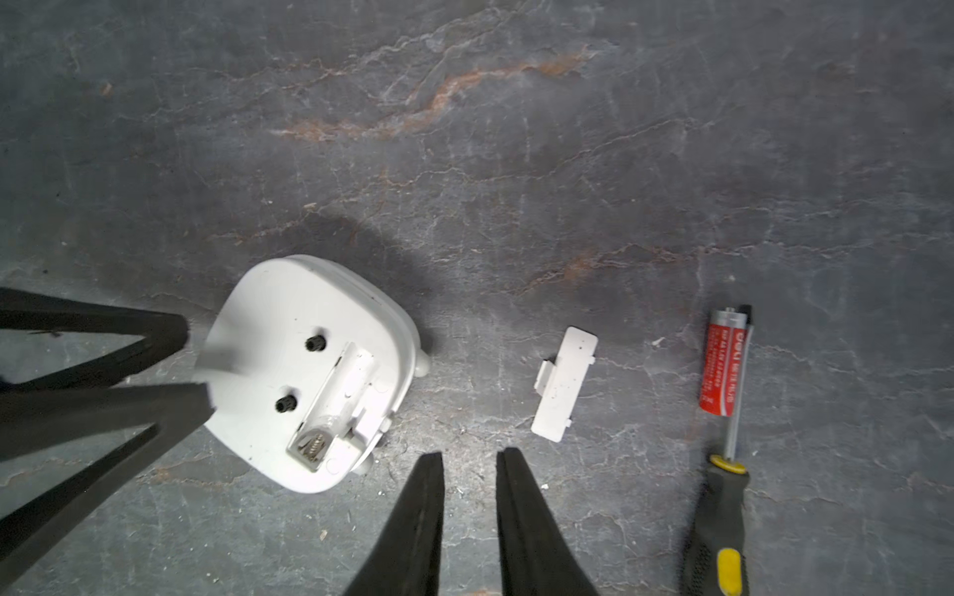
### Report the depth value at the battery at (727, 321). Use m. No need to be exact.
Estimated at 0.16 m.

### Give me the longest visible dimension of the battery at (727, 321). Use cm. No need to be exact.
Best guess, 5 cm.

